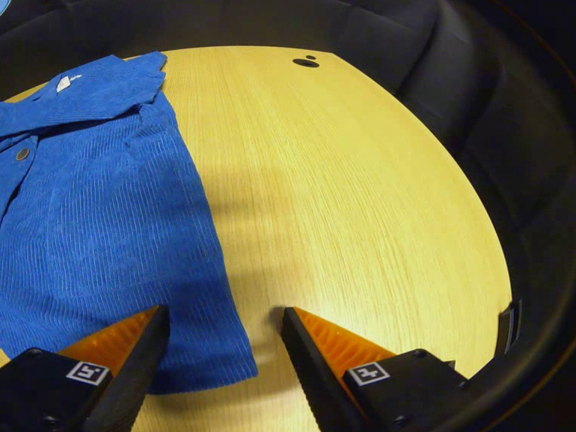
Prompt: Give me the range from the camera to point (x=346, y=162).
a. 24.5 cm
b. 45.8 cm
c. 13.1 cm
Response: a

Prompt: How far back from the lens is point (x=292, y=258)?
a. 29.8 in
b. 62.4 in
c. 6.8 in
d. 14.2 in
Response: c

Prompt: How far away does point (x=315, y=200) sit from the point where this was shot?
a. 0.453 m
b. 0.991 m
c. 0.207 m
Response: c

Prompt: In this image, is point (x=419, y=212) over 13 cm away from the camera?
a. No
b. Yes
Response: b

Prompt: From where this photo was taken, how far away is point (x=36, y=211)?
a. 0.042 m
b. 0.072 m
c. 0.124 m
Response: c

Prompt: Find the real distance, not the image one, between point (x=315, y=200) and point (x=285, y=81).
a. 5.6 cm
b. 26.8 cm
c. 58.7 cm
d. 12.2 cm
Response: b

